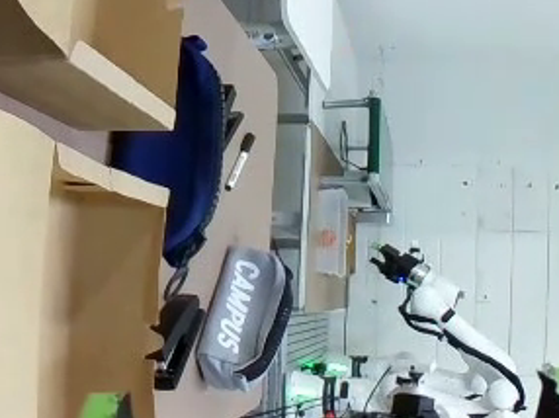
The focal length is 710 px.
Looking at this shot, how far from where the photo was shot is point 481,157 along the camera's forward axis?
3.421 meters

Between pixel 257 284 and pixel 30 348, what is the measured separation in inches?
26.31

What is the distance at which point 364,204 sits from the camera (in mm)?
2618

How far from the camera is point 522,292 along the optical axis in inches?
129.42

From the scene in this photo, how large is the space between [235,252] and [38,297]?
65.6 centimetres

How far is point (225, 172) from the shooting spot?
1.007 m

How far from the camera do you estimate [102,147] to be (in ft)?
2.071

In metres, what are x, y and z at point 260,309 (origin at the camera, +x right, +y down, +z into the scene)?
(-0.027, 0.146, 1.020)

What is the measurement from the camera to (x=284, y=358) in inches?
82.94

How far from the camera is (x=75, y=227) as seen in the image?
1.896 ft

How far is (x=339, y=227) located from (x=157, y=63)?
1.912 meters

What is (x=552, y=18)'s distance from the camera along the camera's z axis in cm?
319.8

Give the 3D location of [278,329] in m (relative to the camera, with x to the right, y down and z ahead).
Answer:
(-0.002, 0.178, 1.042)

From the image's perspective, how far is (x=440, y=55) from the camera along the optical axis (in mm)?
3535

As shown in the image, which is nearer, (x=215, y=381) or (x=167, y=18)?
(x=167, y=18)

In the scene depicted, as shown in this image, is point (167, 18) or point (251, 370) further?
point (251, 370)

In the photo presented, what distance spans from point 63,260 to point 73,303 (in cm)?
4.0

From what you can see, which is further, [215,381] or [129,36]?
[215,381]

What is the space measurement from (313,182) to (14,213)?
1966 millimetres

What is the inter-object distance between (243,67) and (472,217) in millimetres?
2528

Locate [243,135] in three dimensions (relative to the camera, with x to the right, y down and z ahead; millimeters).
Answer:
(-56, -113, 1085)
